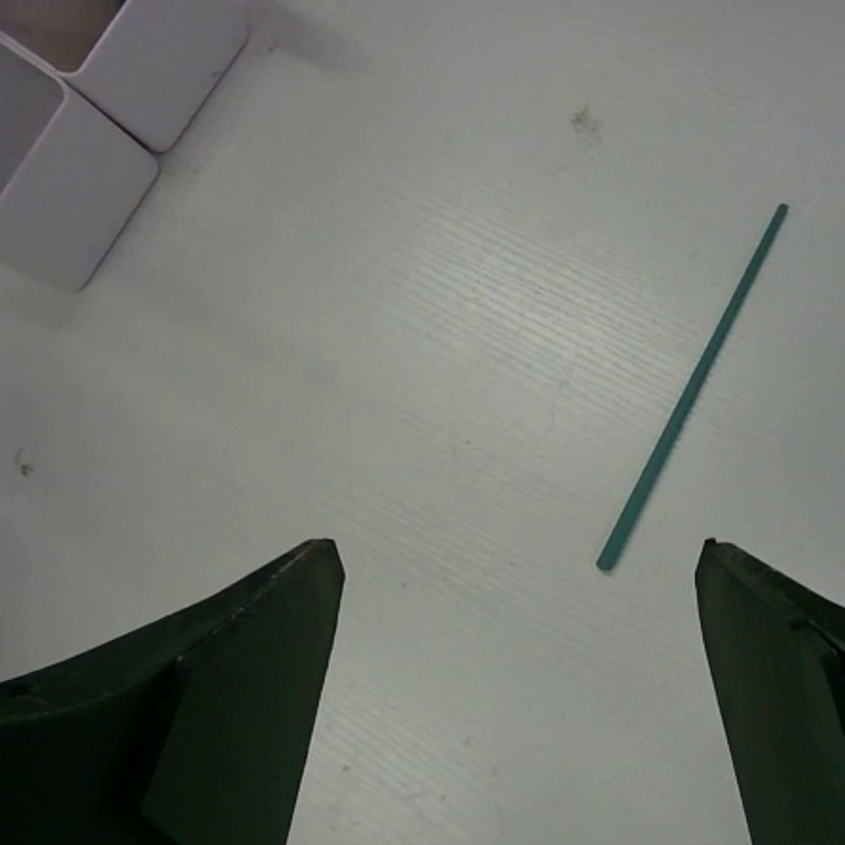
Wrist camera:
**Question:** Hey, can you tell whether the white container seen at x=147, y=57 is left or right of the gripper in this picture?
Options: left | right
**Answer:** left

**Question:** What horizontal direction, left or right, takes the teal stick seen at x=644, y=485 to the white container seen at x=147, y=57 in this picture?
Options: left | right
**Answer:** left

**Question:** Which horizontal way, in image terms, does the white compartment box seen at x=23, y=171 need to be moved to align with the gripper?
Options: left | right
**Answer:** right

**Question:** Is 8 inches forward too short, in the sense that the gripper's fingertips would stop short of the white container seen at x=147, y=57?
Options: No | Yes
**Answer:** Yes

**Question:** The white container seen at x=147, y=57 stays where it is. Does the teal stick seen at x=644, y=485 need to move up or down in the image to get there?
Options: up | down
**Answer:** up

